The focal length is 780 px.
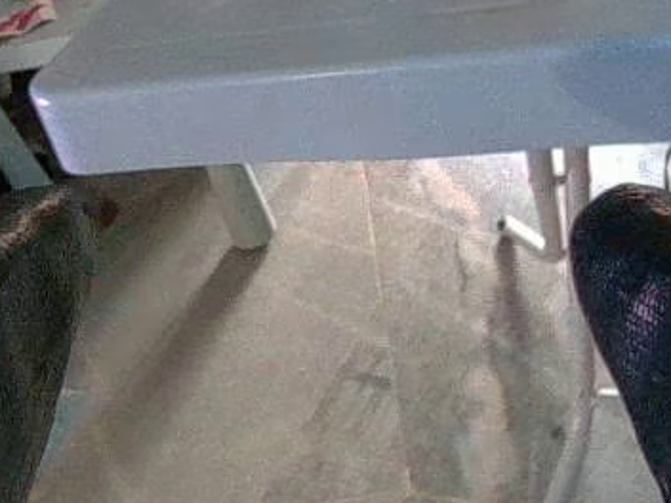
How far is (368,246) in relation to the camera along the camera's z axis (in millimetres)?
1172

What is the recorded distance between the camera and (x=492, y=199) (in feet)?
3.854

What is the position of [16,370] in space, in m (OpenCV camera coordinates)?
(-0.031, 0.012, 0.073)

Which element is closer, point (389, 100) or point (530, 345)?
point (389, 100)

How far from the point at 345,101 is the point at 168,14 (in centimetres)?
12.6

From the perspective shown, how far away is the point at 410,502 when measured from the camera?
2.914ft

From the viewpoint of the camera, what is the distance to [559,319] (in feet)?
3.269

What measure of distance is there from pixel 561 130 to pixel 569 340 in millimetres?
757

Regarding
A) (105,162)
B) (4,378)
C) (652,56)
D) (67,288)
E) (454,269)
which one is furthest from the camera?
(454,269)

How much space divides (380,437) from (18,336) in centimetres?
90.6

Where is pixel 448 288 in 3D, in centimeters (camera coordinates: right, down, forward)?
(15.4, 5.1, 107.3)

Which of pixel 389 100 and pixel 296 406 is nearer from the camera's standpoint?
pixel 389 100

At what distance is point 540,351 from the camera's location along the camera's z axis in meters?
0.971

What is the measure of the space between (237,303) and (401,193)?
0.318 metres

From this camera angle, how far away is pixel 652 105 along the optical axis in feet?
0.809

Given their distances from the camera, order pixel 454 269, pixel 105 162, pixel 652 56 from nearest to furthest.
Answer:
pixel 652 56 < pixel 105 162 < pixel 454 269

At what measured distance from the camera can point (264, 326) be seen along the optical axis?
3.653 ft

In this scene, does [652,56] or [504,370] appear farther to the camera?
[504,370]

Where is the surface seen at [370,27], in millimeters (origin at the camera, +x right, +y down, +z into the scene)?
(13, -86, 286)

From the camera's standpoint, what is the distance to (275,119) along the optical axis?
0.288 meters

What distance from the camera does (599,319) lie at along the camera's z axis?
3.84 inches

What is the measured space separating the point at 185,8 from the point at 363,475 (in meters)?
0.693

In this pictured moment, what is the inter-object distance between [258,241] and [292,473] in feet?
1.322
